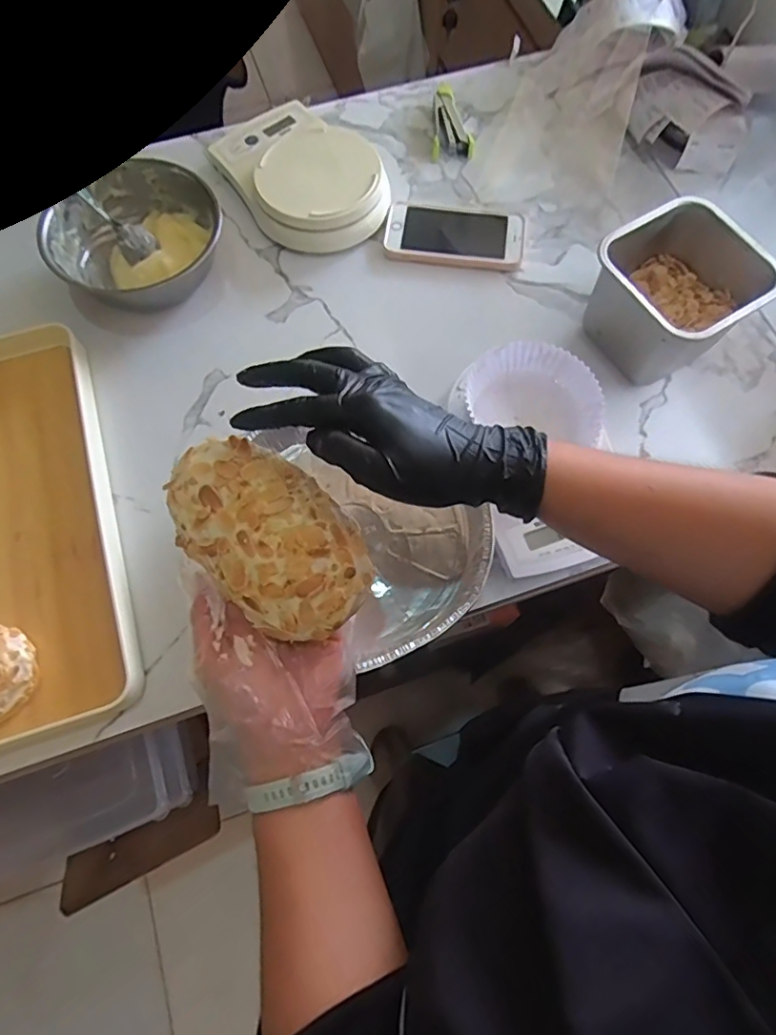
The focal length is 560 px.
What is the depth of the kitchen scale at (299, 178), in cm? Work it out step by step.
Edge pixels: (264, 113), (357, 245)
Real size across the line of sight ≈ 16.7 cm
Size in the image = √((357 - 264)² + (245 - 113)²) = 161 px
Depth = focal length × real size / size in the image = 560 × 16.7 / 161 = 58.1 cm
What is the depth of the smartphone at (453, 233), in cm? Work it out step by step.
Edge pixels: (384, 230), (523, 244)
Real size across the line of sight ≈ 14.1 cm
Size in the image = √((523 - 384)² + (244 - 230)²) = 140 px
Depth = focal length × real size / size in the image = 560 × 14.1 / 140 = 56.4 cm
